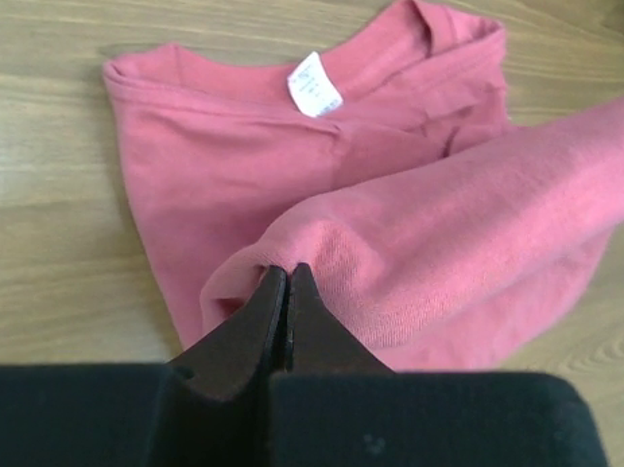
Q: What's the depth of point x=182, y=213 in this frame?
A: About 24.4 centimeters from the camera.
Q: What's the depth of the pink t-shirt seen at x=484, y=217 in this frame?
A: About 17.5 centimeters from the camera.
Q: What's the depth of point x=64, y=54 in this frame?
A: About 22.4 centimeters from the camera.
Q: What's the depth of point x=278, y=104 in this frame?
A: About 27.0 centimeters from the camera.
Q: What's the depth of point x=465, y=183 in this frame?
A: About 18.3 centimeters from the camera.
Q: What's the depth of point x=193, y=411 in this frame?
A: About 4.3 centimeters from the camera.
